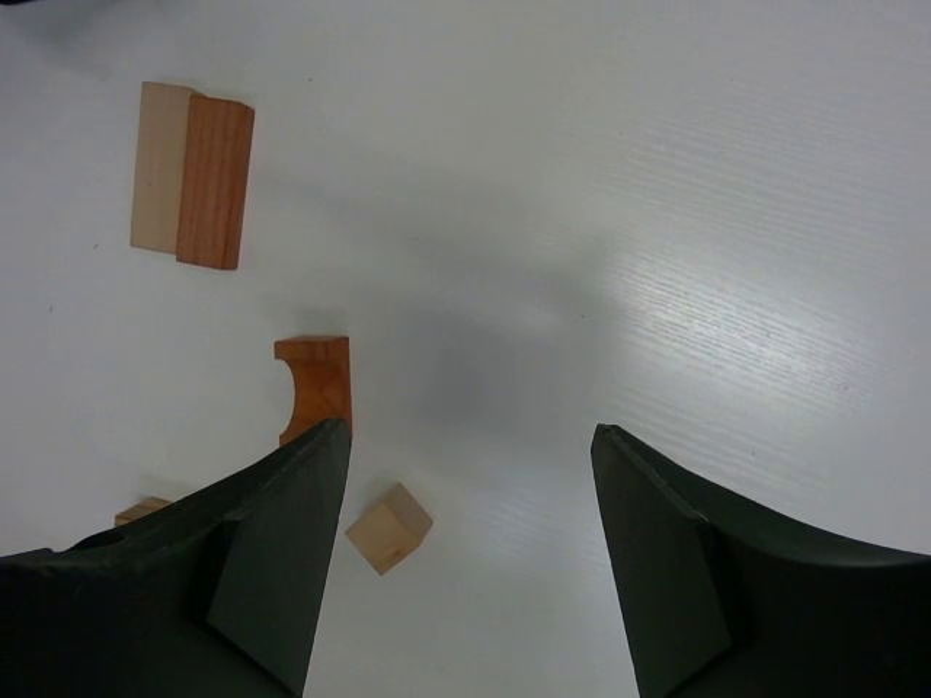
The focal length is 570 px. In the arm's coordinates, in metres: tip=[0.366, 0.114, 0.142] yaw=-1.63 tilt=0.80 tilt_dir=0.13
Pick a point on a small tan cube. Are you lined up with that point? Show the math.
Small tan cube: pixel (393, 530)
Spot straight below the gripper: (524, 374)
Gap right in the picture ≈ -0.065 m
Gap up in the picture ≈ -0.079 m
Picture right, in the arm's axes = (cos(yaw), sin(yaw)) = (cos(-1.63), sin(-1.63)) = (-0.059, -0.998)
Picture up, in the arm's axes = (-sin(yaw), cos(yaw)) = (0.998, -0.059)
Move = gap right × picture right + gap up × picture up = -0.065 × (-0.059, -0.998) + (-0.079) × (0.998, -0.059) = (-0.075, 0.070) m
New position = tip + move = (0.366, 0.114) + (-0.075, 0.070) = (0.291, 0.184) m
Distance to move = √((-0.075)² + 0.070²) = 0.103 m
Lined up (within 0.02 m)? 0.103 ≥ 0.02, so no
